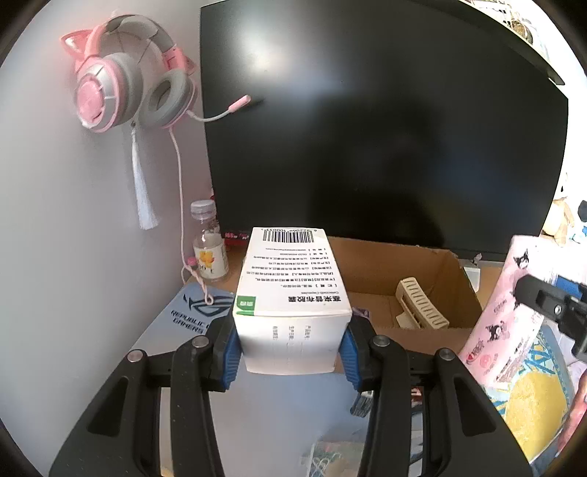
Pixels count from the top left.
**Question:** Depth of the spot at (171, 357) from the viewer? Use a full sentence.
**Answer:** From the lens, the spot at (171, 357) is about 7.0 centimetres away.

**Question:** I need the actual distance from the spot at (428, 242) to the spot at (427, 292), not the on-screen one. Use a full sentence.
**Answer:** The real-world distance between the spot at (428, 242) and the spot at (427, 292) is approximately 9.1 centimetres.

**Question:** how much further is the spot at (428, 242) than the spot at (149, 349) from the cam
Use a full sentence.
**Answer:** Relative to the camera, the spot at (428, 242) is deeper than the spot at (149, 349) by 4.7 centimetres.

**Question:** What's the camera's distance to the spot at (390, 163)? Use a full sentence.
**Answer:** The spot at (390, 163) is at a depth of 24.8 centimetres.

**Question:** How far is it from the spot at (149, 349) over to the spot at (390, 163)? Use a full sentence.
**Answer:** The segment joining the spot at (149, 349) and the spot at (390, 163) has a length of 41.1 centimetres.

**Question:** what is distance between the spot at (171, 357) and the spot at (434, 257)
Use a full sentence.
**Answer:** Measured point to point, the spot at (171, 357) and the spot at (434, 257) are 34.5 centimetres apart.

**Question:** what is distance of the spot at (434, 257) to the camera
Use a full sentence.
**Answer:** Looking through the camera, the spot at (434, 257) is about 29.2 centimetres away.

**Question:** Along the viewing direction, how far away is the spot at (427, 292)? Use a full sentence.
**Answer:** From the viewpoint of this photo, the spot at (427, 292) is 32.4 centimetres away.

